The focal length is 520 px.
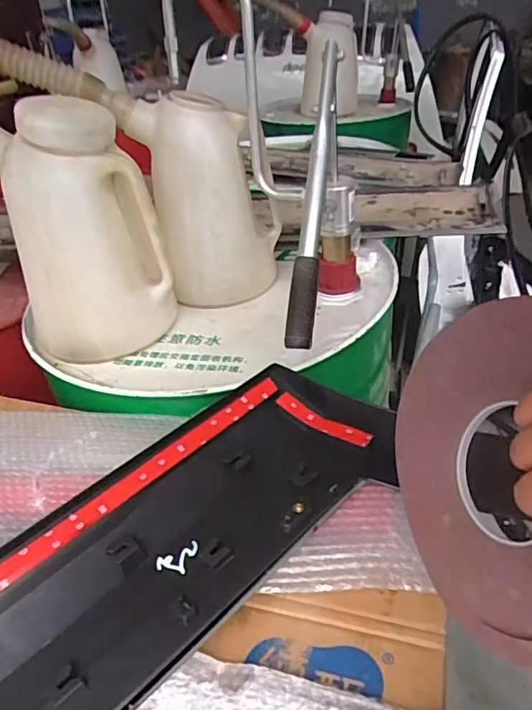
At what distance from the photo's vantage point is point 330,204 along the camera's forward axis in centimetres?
68.9

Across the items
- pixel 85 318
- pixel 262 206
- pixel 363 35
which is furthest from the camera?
pixel 363 35

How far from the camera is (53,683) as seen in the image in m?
0.350

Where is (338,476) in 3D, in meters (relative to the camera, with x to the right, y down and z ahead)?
(0.066, 0.112, 0.481)

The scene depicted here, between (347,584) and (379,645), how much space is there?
2.08 inches

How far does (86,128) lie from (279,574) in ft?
1.638

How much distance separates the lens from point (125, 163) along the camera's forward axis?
0.612 meters

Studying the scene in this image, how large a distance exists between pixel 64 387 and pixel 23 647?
1.100 ft

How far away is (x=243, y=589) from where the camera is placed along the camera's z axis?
1.344 feet

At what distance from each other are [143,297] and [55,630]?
0.409 metres

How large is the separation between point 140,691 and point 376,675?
0.171m

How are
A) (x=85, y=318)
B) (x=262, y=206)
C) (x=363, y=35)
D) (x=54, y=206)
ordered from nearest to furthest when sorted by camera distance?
(x=54, y=206) → (x=85, y=318) → (x=262, y=206) → (x=363, y=35)

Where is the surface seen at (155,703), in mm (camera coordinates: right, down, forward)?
(-77, 243, 366)

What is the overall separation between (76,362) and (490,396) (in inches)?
21.45

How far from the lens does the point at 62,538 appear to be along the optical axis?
1.378 ft

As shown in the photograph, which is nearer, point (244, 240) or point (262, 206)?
point (244, 240)

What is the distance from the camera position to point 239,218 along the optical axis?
0.726m

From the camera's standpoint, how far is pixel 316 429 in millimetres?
532

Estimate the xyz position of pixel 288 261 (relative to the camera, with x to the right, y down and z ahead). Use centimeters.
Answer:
(3.9, -16.1, 90.2)

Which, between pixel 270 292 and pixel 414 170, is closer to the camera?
pixel 270 292

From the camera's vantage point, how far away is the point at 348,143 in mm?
1489

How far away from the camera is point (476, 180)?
1756mm
